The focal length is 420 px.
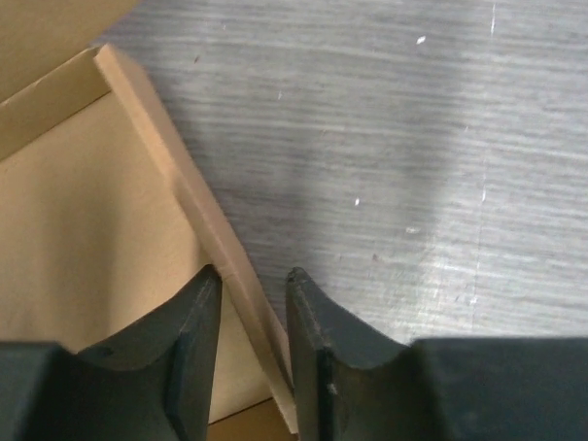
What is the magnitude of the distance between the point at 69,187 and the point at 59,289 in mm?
41

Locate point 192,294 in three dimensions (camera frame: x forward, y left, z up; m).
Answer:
(0.110, 0.027, -0.020)

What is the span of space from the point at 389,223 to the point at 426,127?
0.115 feet

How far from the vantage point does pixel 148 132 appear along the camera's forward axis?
12.1 centimetres

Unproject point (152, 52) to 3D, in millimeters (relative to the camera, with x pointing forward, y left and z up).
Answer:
(147, 51, 60)

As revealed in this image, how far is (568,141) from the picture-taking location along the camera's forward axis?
0.146m

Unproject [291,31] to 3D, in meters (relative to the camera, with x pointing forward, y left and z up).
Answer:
(0.145, 0.001, 0.065)

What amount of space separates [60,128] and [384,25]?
0.121 m

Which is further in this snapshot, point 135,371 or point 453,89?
point 453,89

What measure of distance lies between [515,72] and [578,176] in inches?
1.60

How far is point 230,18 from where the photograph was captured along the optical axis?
0.145m

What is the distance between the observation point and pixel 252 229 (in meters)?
0.153

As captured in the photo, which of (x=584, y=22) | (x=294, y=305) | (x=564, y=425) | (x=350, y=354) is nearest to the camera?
(x=564, y=425)

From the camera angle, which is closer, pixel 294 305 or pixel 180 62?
pixel 294 305

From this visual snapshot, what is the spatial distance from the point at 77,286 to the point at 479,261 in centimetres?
14.9

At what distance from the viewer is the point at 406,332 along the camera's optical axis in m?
0.155

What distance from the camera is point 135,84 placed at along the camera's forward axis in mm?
126

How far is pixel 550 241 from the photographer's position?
0.492 feet

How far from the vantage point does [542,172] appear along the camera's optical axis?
0.484ft

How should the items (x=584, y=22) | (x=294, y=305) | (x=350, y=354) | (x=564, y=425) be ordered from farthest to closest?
(x=584, y=22), (x=294, y=305), (x=350, y=354), (x=564, y=425)

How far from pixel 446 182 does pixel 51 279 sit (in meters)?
0.151

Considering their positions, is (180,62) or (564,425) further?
(180,62)

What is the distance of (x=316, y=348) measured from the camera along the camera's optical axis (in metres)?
0.076
